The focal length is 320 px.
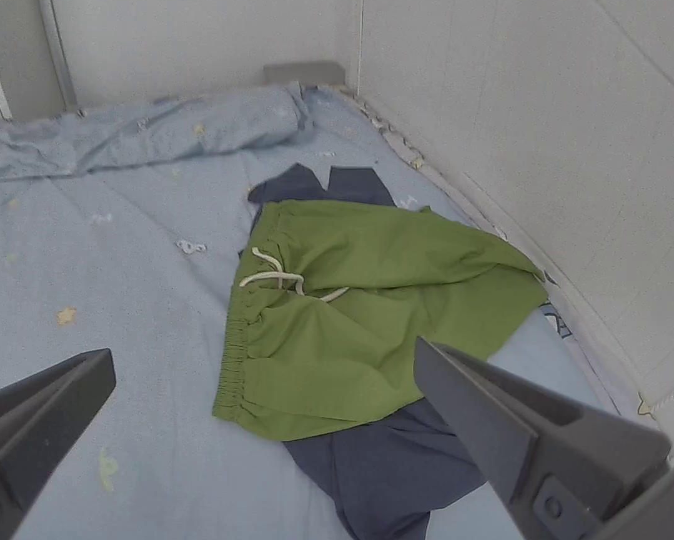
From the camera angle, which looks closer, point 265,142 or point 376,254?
point 376,254

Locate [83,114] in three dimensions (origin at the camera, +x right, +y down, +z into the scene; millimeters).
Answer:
(-925, -546, 851)

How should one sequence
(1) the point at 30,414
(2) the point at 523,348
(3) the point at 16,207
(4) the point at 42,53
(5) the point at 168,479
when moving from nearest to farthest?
(1) the point at 30,414
(5) the point at 168,479
(2) the point at 523,348
(3) the point at 16,207
(4) the point at 42,53

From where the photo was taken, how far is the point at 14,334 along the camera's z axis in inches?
12.91

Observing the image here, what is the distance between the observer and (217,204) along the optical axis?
0.59 m

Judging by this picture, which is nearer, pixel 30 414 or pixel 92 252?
pixel 30 414

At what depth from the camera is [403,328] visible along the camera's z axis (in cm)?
38.1

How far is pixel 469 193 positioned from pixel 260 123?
1.729 feet

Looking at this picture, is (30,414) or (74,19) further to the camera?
(74,19)

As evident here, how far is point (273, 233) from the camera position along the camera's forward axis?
0.47 meters

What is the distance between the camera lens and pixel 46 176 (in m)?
0.60

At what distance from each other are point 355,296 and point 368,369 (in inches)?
4.35

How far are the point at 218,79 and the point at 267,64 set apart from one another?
280mm

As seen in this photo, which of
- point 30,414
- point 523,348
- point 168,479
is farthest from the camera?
point 523,348

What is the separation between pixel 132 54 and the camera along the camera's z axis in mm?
1204

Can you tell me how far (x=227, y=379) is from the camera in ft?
1.12

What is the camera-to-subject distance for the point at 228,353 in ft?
1.18

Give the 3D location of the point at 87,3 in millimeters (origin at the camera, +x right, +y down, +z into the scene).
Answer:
(-1207, -1305, 927)

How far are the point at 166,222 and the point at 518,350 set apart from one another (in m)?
0.60

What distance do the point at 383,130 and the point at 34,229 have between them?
910 mm

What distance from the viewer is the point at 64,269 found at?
42.4cm

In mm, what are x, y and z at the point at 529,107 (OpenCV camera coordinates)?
(320, -234, 451)

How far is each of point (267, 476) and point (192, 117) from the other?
81.9 centimetres
